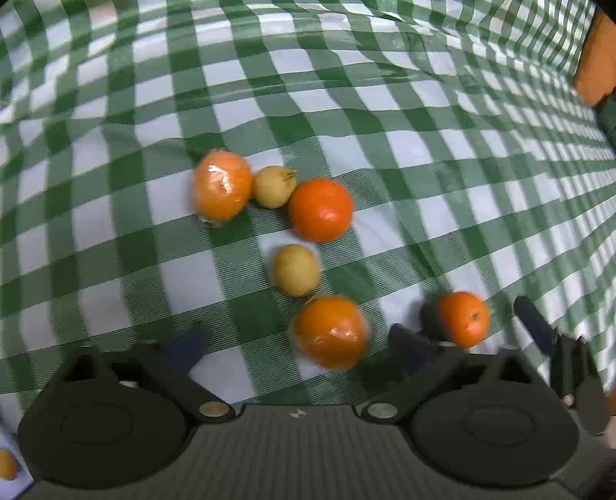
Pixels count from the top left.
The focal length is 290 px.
To reach the green-checked cloth near [447, 115], the yellow fruit near [296, 264] would have to move horizontally in the image, toward the right.
Moving the green-checked cloth near [447, 115] over to the plastic-wrapped orange near [223, 177] requires a horizontal shift in the frame to the left.
For the plastic-wrapped orange near [223, 177] versus the yellow fruit near [296, 264] in the camera frame, the vertical direction is up.
The yellow fruit near [296, 264] is the target; the vertical direction the green-checked cloth near [447, 115] needs to travel in the image is down.
the yellow fruit near [296, 264] is the destination; in depth from the camera, the green-checked cloth near [447, 115] goes closer
versus the plastic-wrapped orange near [223, 177], the green-checked cloth near [447, 115] in camera depth: farther
